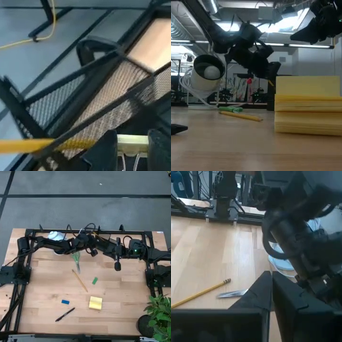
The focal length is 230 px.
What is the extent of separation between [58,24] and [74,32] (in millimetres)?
349

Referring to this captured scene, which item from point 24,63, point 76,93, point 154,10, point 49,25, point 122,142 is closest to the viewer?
point 122,142

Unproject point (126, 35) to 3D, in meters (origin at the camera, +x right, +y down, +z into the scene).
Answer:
(0.070, -0.085, 0.389)

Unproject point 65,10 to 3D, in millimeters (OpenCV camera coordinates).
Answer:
(-241, -942, 2995)

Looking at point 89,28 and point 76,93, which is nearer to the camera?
point 76,93

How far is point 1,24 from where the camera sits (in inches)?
125.66

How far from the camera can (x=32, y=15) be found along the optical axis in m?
3.13

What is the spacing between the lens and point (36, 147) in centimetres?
13.9

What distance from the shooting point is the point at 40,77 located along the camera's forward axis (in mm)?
1936

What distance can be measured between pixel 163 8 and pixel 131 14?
2.10m

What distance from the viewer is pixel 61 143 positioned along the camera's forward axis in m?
0.15

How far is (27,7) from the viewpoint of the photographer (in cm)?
344.4

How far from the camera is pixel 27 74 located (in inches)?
80.17

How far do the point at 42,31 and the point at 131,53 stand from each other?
2.42 metres

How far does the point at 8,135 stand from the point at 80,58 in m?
1.28

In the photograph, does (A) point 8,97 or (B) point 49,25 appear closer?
(A) point 8,97

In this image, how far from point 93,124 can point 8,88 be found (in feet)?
0.22

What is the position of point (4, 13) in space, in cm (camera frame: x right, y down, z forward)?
(-115.2, -103.8, 352.4)

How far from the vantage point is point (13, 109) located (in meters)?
0.17

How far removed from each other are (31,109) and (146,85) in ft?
0.30

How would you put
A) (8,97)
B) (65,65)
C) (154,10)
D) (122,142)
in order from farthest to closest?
(65,65)
(154,10)
(8,97)
(122,142)

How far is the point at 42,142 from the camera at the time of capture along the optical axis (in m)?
0.14

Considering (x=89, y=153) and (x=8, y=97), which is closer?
(x=89, y=153)
